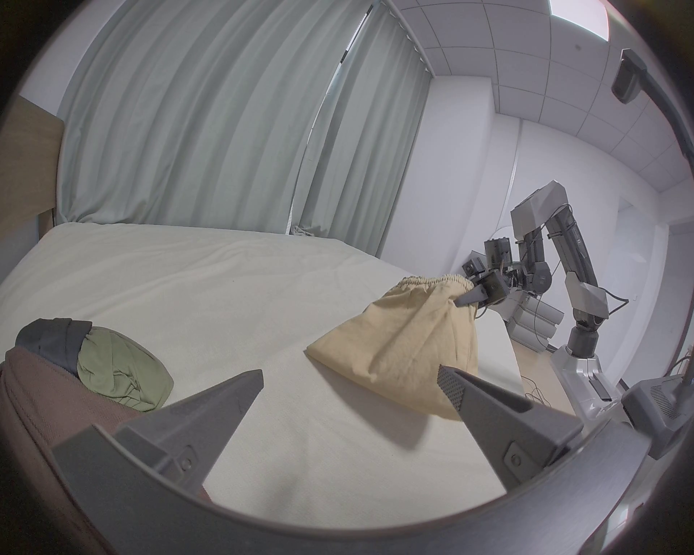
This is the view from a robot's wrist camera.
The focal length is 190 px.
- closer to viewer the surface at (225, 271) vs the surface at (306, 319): the surface at (306, 319)
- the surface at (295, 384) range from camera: 23.9 cm
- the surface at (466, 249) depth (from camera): 226.1 cm
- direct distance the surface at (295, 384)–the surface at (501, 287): 35.4 cm
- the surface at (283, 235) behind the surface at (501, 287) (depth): 101.4 cm
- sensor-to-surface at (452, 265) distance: 230.2 cm
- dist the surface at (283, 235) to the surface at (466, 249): 229.5 cm
